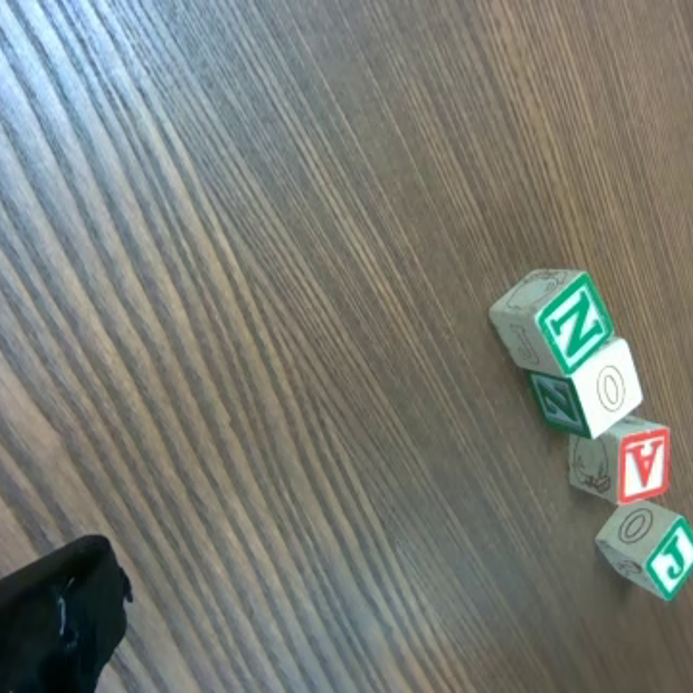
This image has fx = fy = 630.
sensor-to-red-faced cube at (620, 461) distance ... 25 centimeters
width across the red-faced cube at (620, 461) ... 4 centimeters
